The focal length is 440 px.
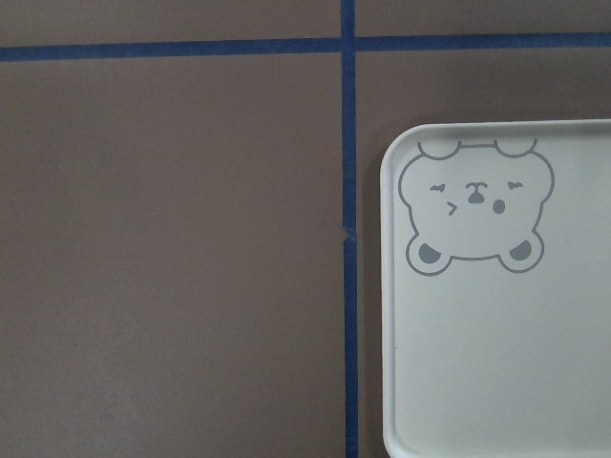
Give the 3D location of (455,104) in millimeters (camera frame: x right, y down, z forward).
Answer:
(107, -91, 318)

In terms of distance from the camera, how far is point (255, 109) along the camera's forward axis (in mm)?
320

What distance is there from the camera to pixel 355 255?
13.11 inches

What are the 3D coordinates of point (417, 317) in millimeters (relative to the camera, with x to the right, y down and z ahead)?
(84, 65, 336)

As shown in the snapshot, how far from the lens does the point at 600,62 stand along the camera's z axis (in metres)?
0.31

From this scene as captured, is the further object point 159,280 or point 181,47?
point 159,280

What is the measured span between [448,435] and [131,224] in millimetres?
292

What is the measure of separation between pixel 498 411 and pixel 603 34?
11.33 inches

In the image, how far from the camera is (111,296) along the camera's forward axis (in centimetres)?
33.8

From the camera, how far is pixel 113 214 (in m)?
0.33

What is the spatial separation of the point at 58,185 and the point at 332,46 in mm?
224

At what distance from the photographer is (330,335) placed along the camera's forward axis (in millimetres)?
340

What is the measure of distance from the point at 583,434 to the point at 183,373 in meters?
0.32

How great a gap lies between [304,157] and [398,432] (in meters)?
0.22

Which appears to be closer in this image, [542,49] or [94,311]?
[542,49]

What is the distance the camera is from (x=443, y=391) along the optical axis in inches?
13.46

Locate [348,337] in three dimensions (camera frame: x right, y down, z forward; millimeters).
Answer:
(33, 81, 340)

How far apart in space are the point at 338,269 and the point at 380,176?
76 millimetres

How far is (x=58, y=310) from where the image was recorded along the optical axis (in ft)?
1.12

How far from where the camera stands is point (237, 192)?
0.33 metres
